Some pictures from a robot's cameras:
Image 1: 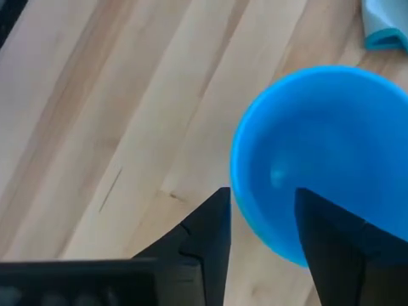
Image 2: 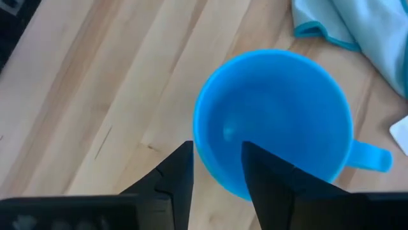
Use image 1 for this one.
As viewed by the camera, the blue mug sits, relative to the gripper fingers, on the right.
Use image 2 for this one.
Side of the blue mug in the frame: right.
